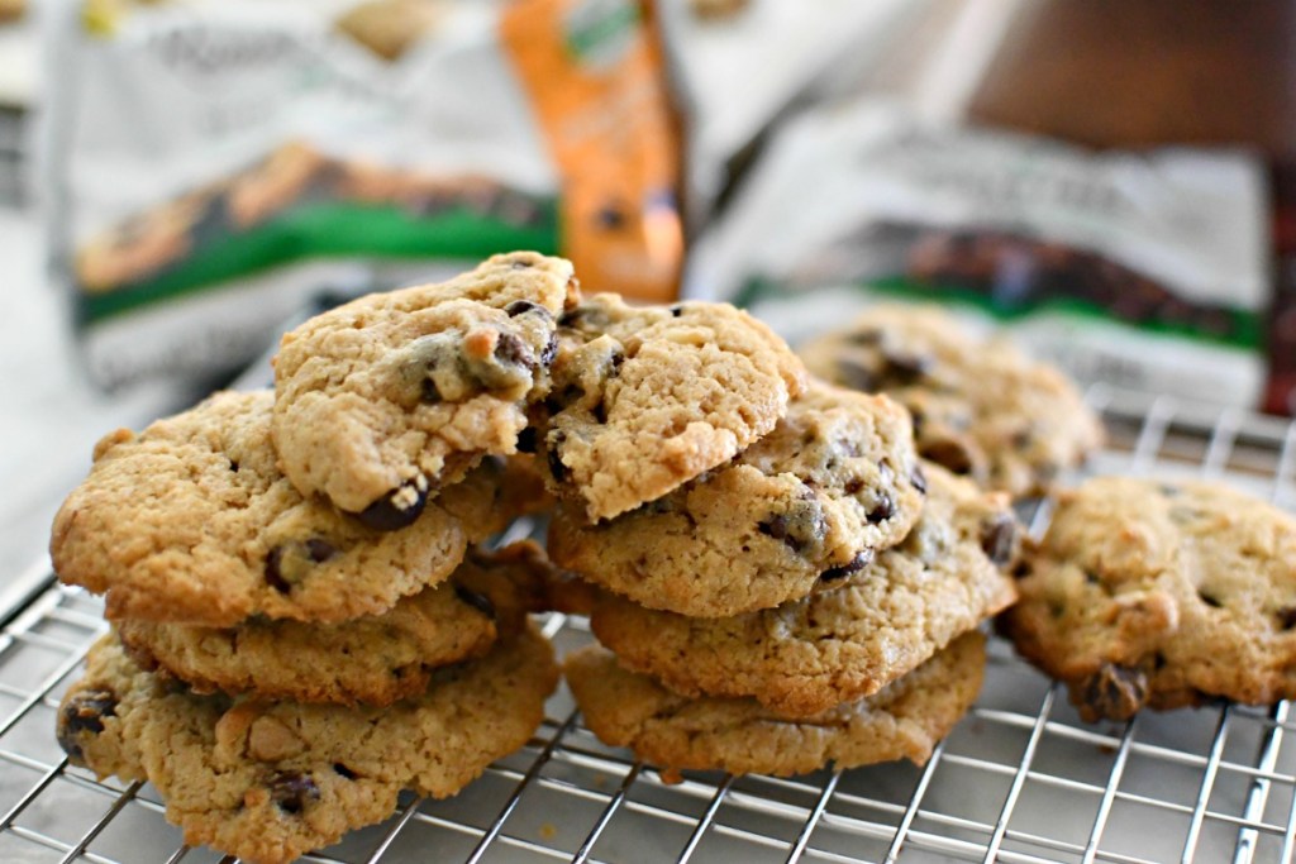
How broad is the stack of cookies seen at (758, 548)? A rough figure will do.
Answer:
3 inches.
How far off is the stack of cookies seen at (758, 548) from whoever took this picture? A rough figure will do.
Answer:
13 inches.
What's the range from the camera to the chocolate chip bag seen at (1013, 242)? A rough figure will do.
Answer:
22 inches.
